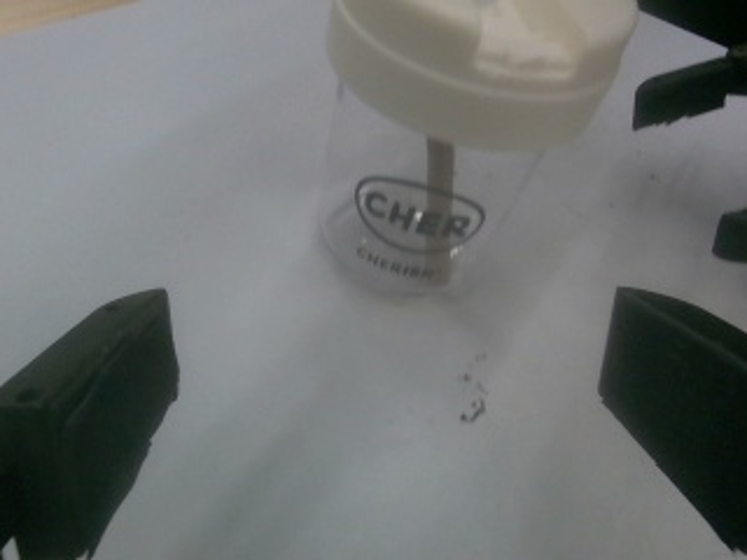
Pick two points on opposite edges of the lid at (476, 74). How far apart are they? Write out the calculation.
Actual size ≈ 7.2 cm
Edges: (339, 74), (612, 74)
Size in the image = 612 - 339 = 273 px
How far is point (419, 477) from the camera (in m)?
0.164
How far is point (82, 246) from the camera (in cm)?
19.6
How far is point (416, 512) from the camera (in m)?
0.157
